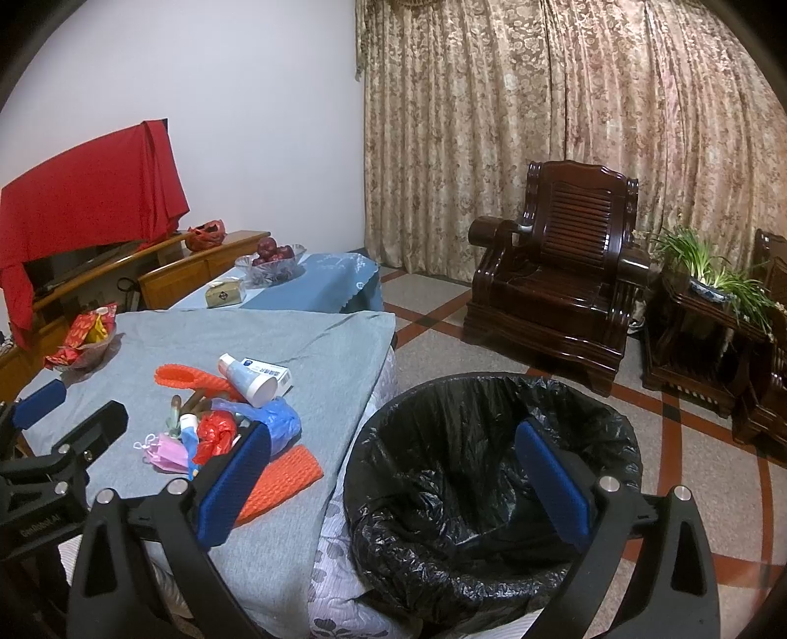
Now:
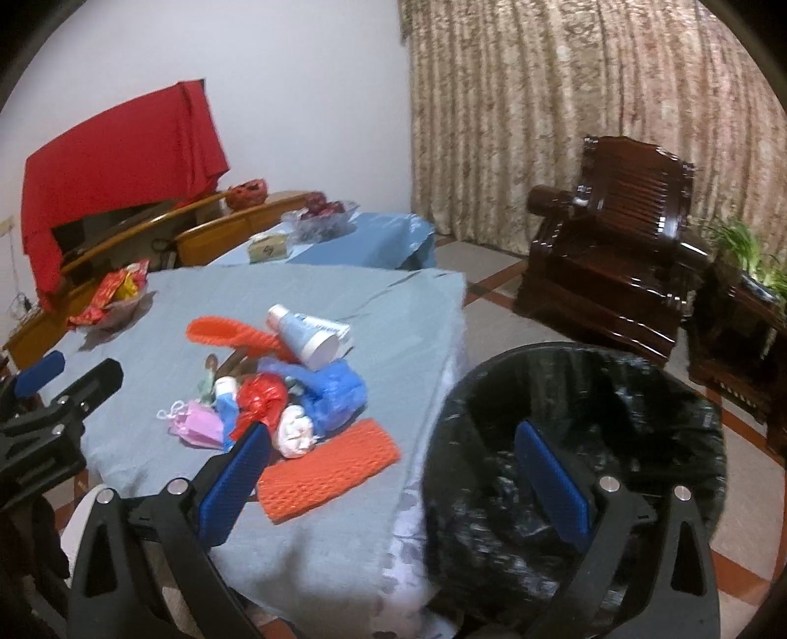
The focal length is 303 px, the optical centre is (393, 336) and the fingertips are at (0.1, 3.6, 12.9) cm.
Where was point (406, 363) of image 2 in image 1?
[334, 398]
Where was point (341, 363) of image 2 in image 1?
[279, 400]
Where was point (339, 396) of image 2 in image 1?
[276, 427]
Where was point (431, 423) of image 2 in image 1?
[351, 447]
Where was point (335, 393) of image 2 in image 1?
[273, 425]
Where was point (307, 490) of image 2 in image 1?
[252, 500]
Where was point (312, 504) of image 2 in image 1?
[256, 511]
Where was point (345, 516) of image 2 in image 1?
[282, 521]
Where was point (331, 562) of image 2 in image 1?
[272, 557]
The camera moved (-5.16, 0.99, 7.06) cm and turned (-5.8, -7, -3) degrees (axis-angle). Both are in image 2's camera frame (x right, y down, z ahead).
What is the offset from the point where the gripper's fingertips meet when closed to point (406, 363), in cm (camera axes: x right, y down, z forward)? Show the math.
Match in image 1: (334, 398)
Lens distortion: small
Corrected for the turn = (334, 398) rotated by (5.8, 7, 3) degrees = (370, 364)
Disparity in x = 370 − 406 = -36 px
Pixels from centre = 370 − 393 = -23 px
Depth = (focal length × move right − pixels from centre × move ahead) / disparity = (303 × (-5.16) − (-23) × 7.06) / (-36) = (-1563.48 − (-162.38)) / (-36) = -1401.1 / (-36) = 38.9 cm
Right of the camera = (x − centre x) × depth / focal length = (406 − 393) × 38.9 / 303 = 1.7 cm
Down from the camera = (y − centre y) × depth / focal length = (363 − 336) × 38.9 / 303 = 3.5 cm
Offset = (right, down, depth) − fingertips = (1.7, 3.5, 38.9) − (0.1, 3.6, 12.9) = (1.6, -0.1, 26.0) cm
If I closed now, would that point be between the fingertips? no
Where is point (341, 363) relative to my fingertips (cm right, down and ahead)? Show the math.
Match in image 1: (279, 400)
Lens distortion: too large to triangulate
Depth by eye ≈ 34.5 cm
Right of the camera ≈ -6.1 cm
Down from the camera ≈ 3.1 cm
Offset = (right, down, depth) − fingertips = (-6.1, 3.1, 34.5) − (0.1, 3.6, 12.9) = (-6.2, -0.5, 21.6) cm
If I closed now, would that point be between the fingertips? no
